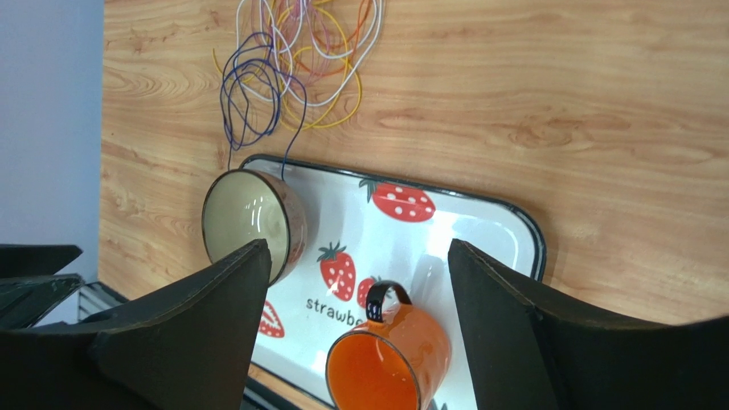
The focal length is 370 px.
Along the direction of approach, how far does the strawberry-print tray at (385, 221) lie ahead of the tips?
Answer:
140 millimetres.
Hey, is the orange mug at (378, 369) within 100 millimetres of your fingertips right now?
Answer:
No.
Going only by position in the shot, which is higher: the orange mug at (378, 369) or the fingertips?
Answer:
The fingertips.
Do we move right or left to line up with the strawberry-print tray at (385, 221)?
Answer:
Right.
